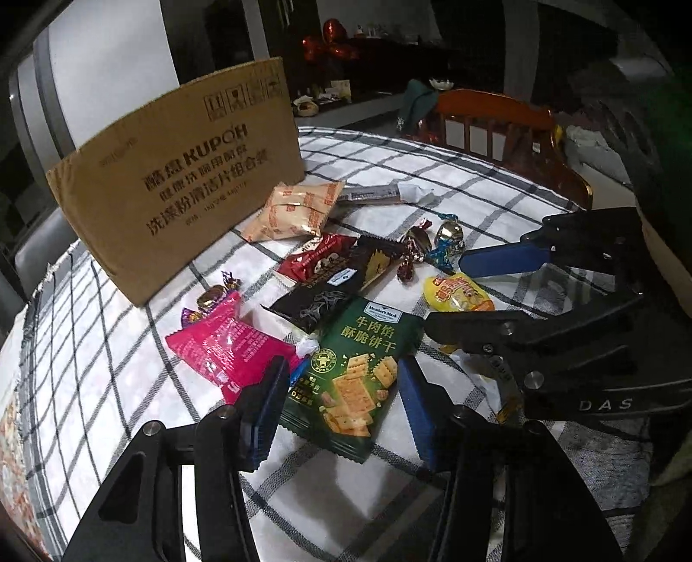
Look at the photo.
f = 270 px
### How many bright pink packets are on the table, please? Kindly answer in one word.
One

### Is the checked tablecloth at (433, 208) less than 29 cm away from where the picture was taken?
Yes.

### Quick one: depth of the wooden chair at (498, 130) in cm?
43 cm, roughly.

### Given the tan pouch at (294, 212) and the green cracker packet at (355, 372), return the one closer to the camera.
The green cracker packet is the nearer one.

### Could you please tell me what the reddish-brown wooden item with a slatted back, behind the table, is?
A wooden chair

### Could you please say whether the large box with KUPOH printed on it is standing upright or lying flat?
Standing upright

### If you measured straight from the tan pouch at (294, 212) to the green cracker packet at (355, 372) with a ruler, what would you get in cm?
Estimated: 13 cm.

